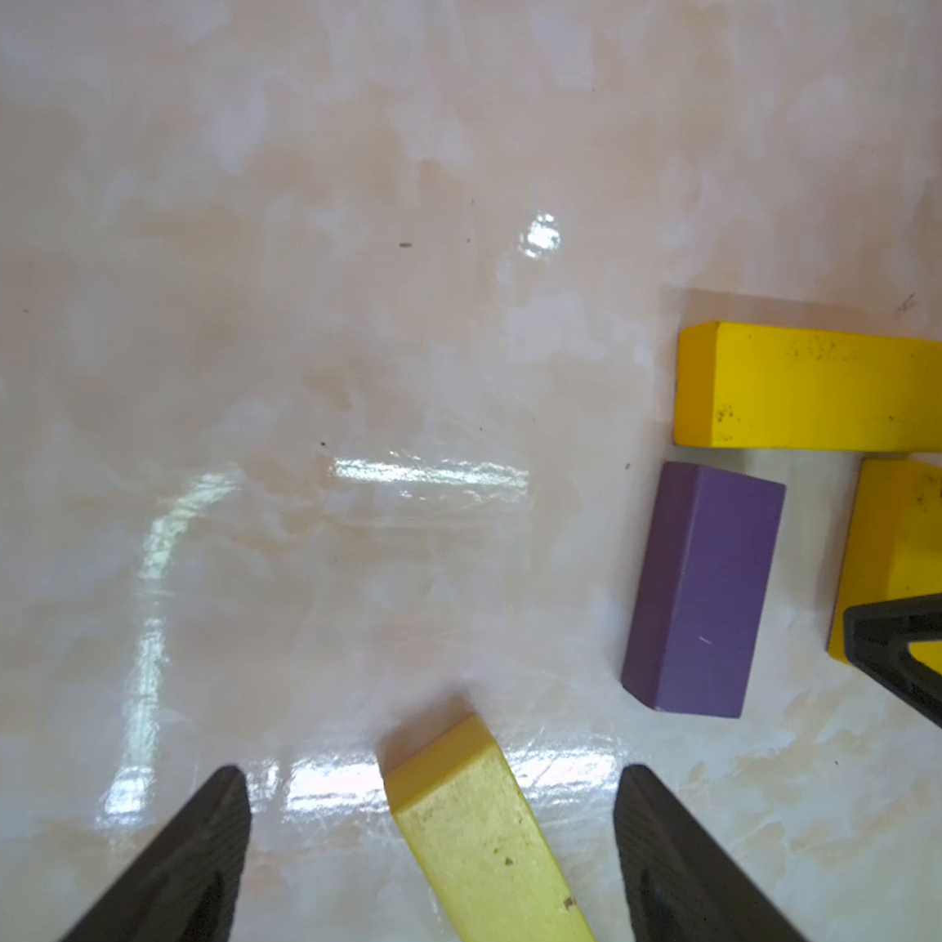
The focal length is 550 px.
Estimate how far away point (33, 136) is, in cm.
11.0
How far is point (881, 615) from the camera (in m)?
0.14
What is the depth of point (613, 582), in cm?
15.0
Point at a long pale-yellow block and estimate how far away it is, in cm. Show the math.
Location: (486, 848)
Edges: (434, 891), (542, 835)
Size in the image = sqrt((542 - 434)^2 + (891 - 835)^2) = 122 px
Actual size ≈ 2.8 cm
Distance from the camera = focal length * actual size / size in the image = 550 * 2.8 / 122 = 12.6 cm
